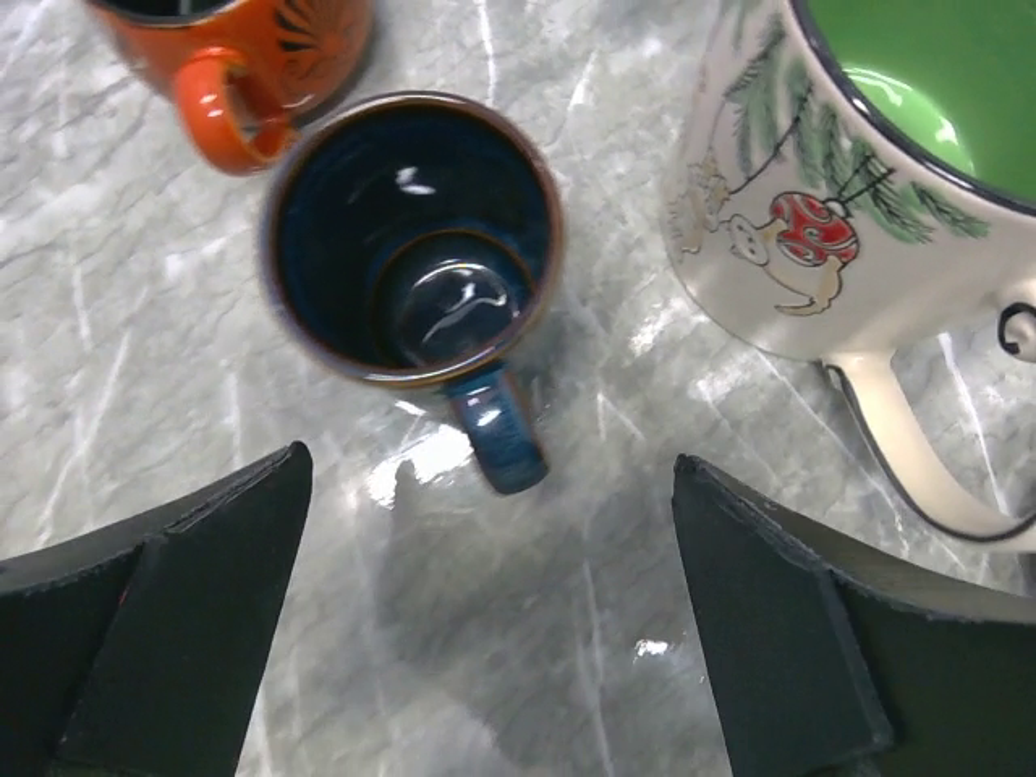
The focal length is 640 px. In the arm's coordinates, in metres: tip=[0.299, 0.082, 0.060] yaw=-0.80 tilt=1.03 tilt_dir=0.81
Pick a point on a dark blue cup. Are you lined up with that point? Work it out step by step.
Dark blue cup: pixel (411, 251)
Spot straight below the gripper: (490, 467)
Error right in the image ≈ -0.027 m
Error up in the image ≈ 0.064 m
Image right, in the arm's axes = (cos(yaw), sin(yaw)) = (cos(-0.80), sin(-0.80)) = (0.697, -0.717)
Image up, in the arm's axes = (-sin(yaw), cos(yaw)) = (0.717, 0.697)
Move = error right × image right + error up × image up = -0.027 × (0.697, -0.717) + 0.064 × (0.717, 0.697) = (0.027, 0.064) m
New position = tip + move = (0.299, 0.082) + (0.027, 0.064) = (0.326, 0.146) m
Length of the move = √(0.027² + 0.064²) = 0.069 m
Lined up (within 0.02 m)? 0.069 ≥ 0.02, so no
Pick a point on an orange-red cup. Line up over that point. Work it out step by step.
Orange-red cup: pixel (279, 52)
Spot straight below the gripper: (490, 467)
Error right in the image ≈ -0.063 m
Error up in the image ≈ 0.116 m
Image right, in the arm's axes = (cos(yaw), sin(yaw)) = (cos(-0.80), sin(-0.80)) = (0.697, -0.717)
Image up, in the arm's axes = (-sin(yaw), cos(yaw)) = (0.717, 0.697)
Move = error right × image right + error up × image up = -0.063 × (0.697, -0.717) + 0.116 × (0.717, 0.697) = (0.039, 0.126) m
New position = tip + move = (0.299, 0.082) + (0.039, 0.126) = (0.338, 0.208) m
Length of the move = √(0.039² + 0.126²) = 0.132 m
Lined up before the move (within 0.02 m)? 0.132 ≥ 0.02, so no
